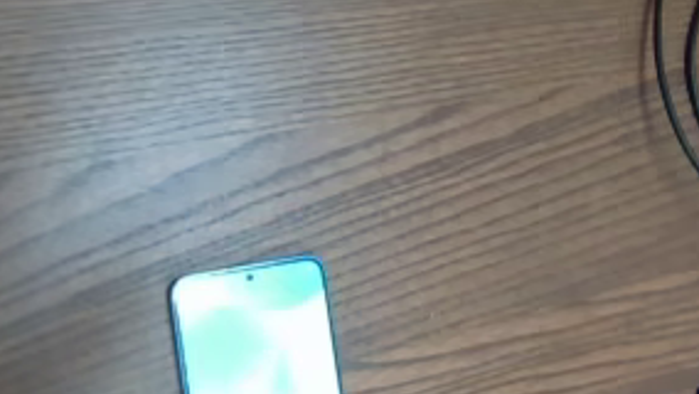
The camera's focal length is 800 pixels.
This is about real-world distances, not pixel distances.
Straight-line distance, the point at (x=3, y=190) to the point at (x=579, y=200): 0.31 metres.
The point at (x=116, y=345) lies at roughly 0.36 metres from the camera.
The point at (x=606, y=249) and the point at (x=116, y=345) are 0.27 metres apart.
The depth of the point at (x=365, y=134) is 0.42 metres.
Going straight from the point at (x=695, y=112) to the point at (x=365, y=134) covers 0.22 metres.
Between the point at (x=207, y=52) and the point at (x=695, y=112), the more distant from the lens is the point at (x=695, y=112).
